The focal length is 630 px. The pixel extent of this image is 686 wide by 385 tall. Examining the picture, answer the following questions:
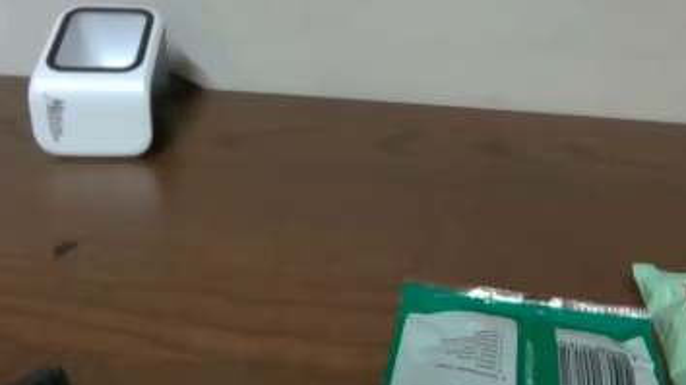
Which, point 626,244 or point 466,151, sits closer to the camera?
point 626,244

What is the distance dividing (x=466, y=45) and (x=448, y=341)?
347 mm

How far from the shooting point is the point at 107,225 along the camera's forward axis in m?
0.43

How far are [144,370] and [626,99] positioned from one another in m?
0.50

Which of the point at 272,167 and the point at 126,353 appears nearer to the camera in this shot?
the point at 126,353

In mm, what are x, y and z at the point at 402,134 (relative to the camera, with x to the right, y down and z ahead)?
(53, -52, 558)

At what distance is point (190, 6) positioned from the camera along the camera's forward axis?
59.3cm

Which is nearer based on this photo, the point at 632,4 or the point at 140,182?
the point at 140,182

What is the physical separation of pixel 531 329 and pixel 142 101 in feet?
1.08

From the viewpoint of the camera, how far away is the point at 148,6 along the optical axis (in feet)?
1.96

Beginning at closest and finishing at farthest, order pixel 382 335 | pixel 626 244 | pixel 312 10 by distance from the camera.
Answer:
pixel 382 335, pixel 626 244, pixel 312 10

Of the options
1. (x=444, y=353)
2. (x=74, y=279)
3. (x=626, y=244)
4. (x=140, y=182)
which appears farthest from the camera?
(x=140, y=182)

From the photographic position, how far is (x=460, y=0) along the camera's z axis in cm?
56.5

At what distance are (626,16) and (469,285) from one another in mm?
332

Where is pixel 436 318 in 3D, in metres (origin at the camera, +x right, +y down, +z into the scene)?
(0.052, 0.068, 0.340)

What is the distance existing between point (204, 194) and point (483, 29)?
0.978ft

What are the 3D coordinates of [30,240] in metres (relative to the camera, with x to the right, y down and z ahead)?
(-0.198, 0.031, 0.410)

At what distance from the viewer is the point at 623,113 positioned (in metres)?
0.60

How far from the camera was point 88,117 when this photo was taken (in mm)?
488

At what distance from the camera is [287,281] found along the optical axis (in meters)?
0.38

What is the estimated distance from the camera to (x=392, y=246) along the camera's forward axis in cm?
41.7

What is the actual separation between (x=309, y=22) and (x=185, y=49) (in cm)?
12.5

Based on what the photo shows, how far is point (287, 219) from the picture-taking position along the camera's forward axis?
1.446 ft
